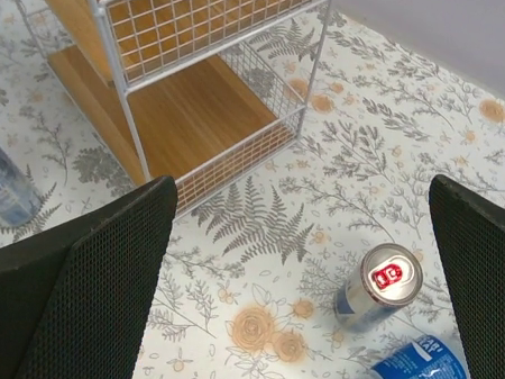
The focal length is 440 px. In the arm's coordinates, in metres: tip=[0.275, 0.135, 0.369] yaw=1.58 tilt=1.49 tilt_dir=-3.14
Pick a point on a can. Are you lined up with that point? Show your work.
Can: at (386, 282)
Going straight down, the gripper lands at: (259, 351)
Offset right in the image ≈ 0.095 m
Offset up in the image ≈ 0.035 m
Image right, in the arm's axes = (cos(yaw), sin(yaw)) = (cos(1.58), sin(1.58)) = (-0.009, 1.000)
Image up, in the arm's axes = (-sin(yaw), cos(yaw)) = (-1.000, -0.009)
Move = offset right × image right + offset up × image up = 0.095 × (-0.009, 1.000) + 0.035 × (-1.000, -0.009) = (-0.036, 0.095) m
Target = tip + move = (0.275, 0.135) + (-0.036, 0.095) = (0.239, 0.230) m
Distance to move = √((-0.036)² + 0.095²) = 0.102 m
Lined up (within 0.02 m)? 0.102 ≥ 0.02, so no
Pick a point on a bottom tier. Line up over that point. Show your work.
Bottom tier: at (207, 128)
Going straight down, the gripper lands at: (259, 351)
Offset right in the image ≈ -0.084 m
Offset up in the image ≈ 0.249 m
Image right, in the arm's axes = (cos(yaw), sin(yaw)) = (cos(1.58), sin(1.58)) = (-0.009, 1.000)
Image up, in the arm's axes = (-sin(yaw), cos(yaw)) = (-1.000, -0.009)
Move = offset right × image right + offset up × image up = -0.084 × (-0.009, 1.000) + 0.249 × (-1.000, -0.009) = (-0.248, -0.086) m
Target = tip + move = (0.275, 0.135) + (-0.248, -0.086) = (0.027, 0.049) m
Distance to move = √((-0.248)² + (-0.086)²) = 0.262 m
Lined up before moving (within 0.02 m)? 0.262 ≥ 0.02, so no
